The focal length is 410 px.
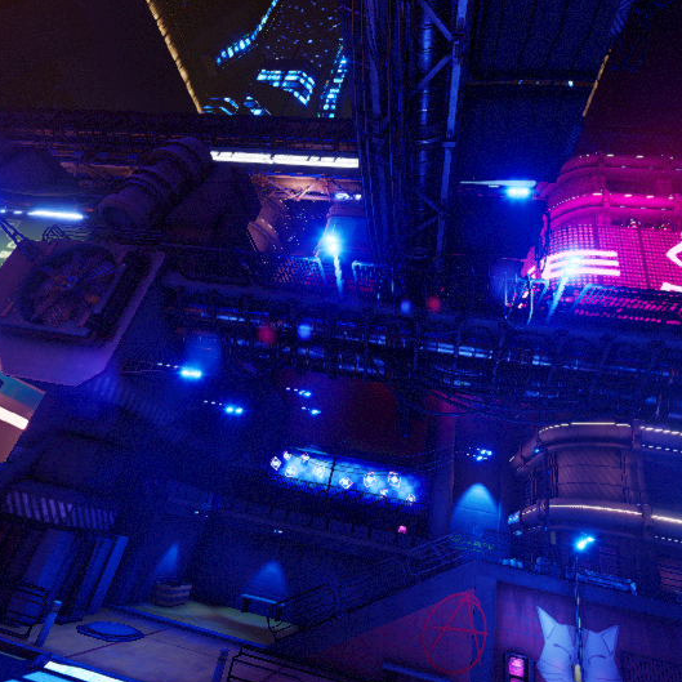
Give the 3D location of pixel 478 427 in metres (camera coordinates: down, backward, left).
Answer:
(7.95, -38.51, -13.00)

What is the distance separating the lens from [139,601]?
20.4 meters

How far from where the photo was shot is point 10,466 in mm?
18415

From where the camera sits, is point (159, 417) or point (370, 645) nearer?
point (370, 645)

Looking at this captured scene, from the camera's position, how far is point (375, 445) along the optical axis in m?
33.4

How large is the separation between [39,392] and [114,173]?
31711 mm

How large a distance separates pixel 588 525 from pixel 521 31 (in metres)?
23.8

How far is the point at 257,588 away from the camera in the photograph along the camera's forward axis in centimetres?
2380

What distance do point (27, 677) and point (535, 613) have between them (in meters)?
16.4

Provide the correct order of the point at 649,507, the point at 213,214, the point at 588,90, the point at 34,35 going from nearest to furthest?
the point at 588,90
the point at 649,507
the point at 213,214
the point at 34,35

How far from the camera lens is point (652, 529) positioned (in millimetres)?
20995

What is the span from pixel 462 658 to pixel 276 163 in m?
47.6

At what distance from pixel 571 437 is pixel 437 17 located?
24537 millimetres

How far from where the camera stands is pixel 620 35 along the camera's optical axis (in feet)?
37.1

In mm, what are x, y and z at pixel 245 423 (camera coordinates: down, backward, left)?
(5484, -28808, 6394)

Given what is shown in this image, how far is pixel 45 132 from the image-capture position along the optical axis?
5763 cm

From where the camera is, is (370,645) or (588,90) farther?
(370,645)

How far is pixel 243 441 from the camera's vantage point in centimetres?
2843

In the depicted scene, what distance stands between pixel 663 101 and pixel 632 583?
68.3 meters

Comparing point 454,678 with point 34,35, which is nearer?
point 454,678

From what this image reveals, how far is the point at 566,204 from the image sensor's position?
32.3 metres

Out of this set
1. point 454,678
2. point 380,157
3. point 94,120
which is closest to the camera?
point 380,157

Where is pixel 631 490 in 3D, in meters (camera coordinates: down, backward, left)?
(8.18, -22.48, -16.05)
